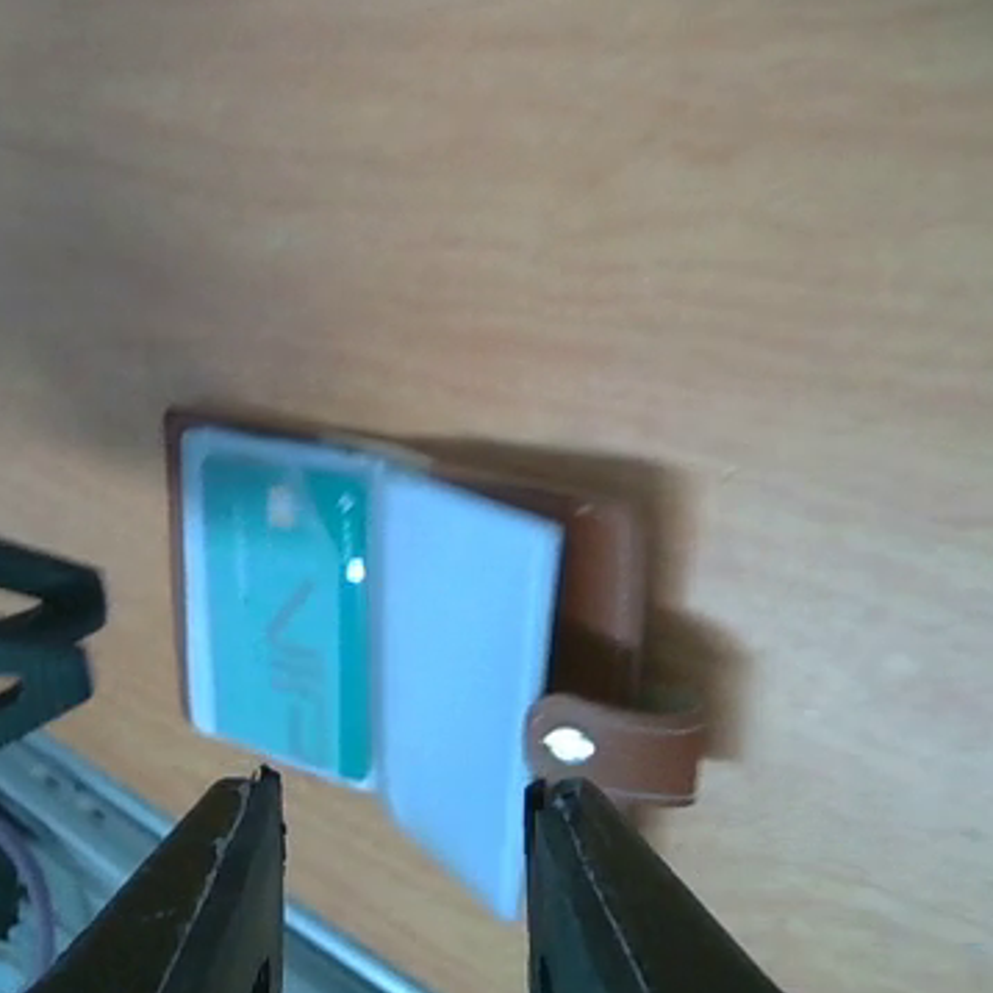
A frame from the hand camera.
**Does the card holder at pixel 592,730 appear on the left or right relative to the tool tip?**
Right, as far as I can tell.

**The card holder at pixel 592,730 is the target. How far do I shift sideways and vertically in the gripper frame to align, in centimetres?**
The gripper should go 3.8 centimetres right and 7.8 centimetres down.

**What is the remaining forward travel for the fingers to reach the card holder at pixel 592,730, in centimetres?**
10.5 centimetres along the approach axis.

